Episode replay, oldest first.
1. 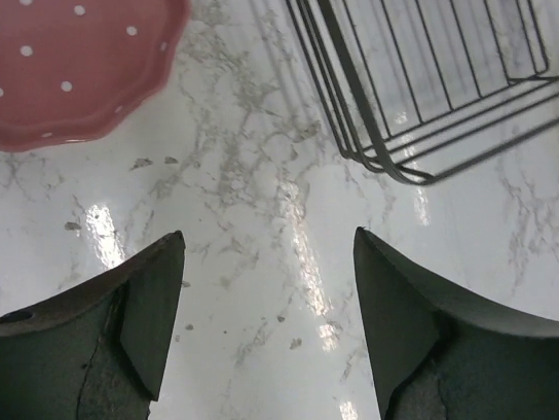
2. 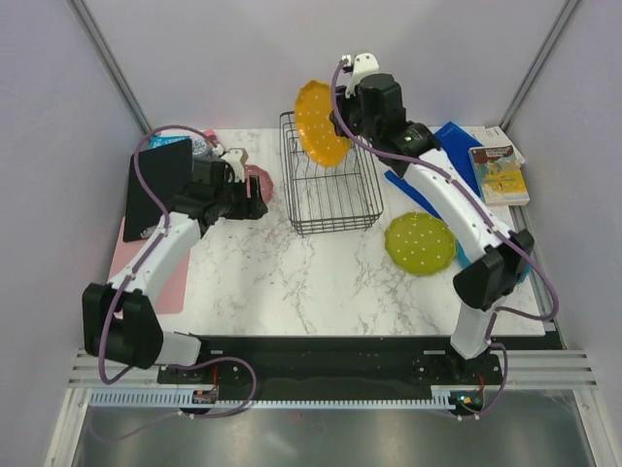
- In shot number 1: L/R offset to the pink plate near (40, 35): Left: 5.7 inches.
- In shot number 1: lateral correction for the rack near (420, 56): Right.
